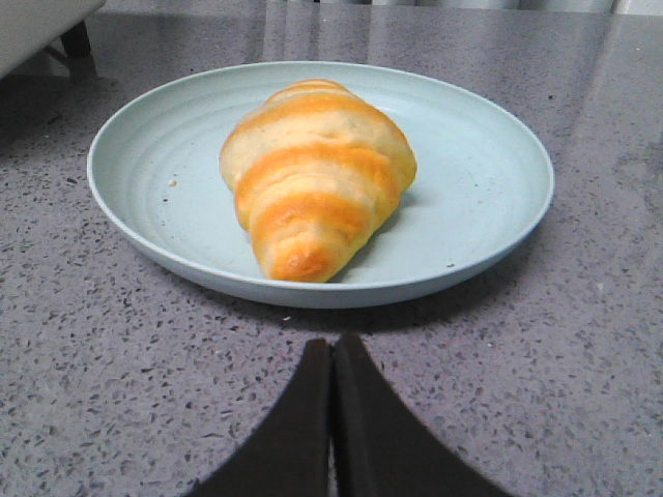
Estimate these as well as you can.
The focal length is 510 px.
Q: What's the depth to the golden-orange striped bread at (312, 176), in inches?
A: 7.7 in
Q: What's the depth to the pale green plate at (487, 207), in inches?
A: 9.4 in
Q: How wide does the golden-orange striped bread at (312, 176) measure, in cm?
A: 7.7 cm
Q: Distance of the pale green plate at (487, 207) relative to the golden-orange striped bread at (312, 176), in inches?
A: 3.6 in
